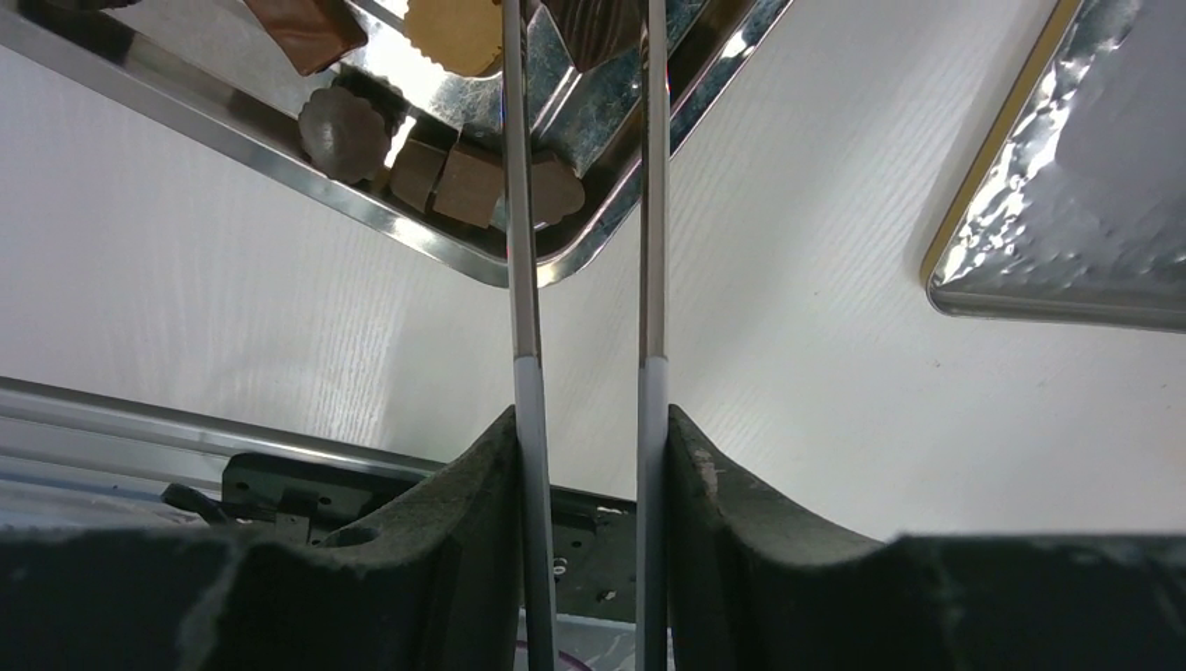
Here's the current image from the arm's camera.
narrower than 4 centimetres, the brown chunk seen at 417,167? (yes/no) Yes.
Determine the distance from the brown chunk seen at 417,167 to the steel tray seen at 179,56. Report lengths in centimeters. 8.0 centimetres or so.
